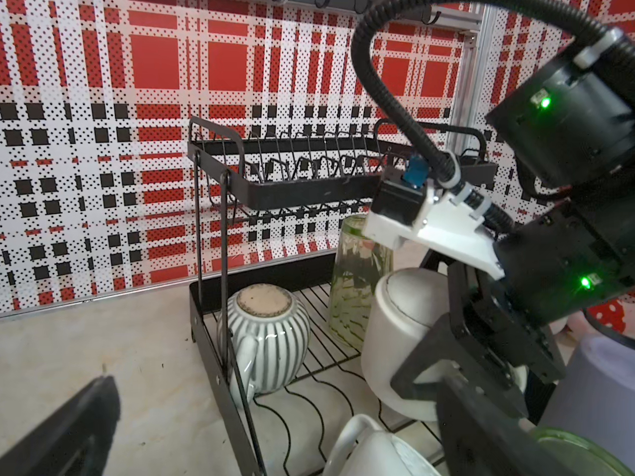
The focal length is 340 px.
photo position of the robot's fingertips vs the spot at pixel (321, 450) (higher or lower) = Higher
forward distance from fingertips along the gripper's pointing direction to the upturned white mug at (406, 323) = 5 in
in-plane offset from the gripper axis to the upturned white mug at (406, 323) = Right by 4 in, down by 4 in
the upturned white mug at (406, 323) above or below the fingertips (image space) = Above
